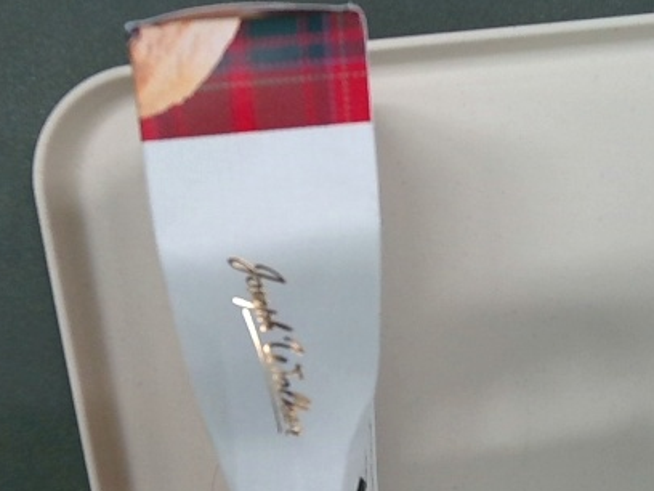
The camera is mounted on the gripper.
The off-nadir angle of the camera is 4°.
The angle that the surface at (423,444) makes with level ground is 1°.
